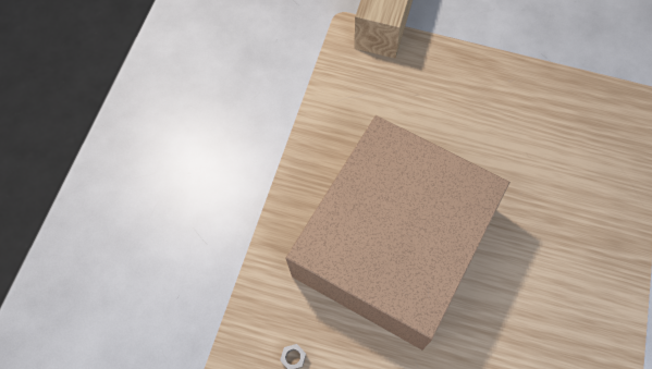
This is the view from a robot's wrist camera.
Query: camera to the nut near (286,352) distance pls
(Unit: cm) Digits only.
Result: 41.9
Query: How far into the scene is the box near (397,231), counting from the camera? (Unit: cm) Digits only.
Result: 40.4
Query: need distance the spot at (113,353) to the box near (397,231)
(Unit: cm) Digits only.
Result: 22.0
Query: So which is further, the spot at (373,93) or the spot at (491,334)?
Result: spot at (373,93)
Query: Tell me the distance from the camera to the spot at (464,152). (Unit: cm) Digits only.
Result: 48.6
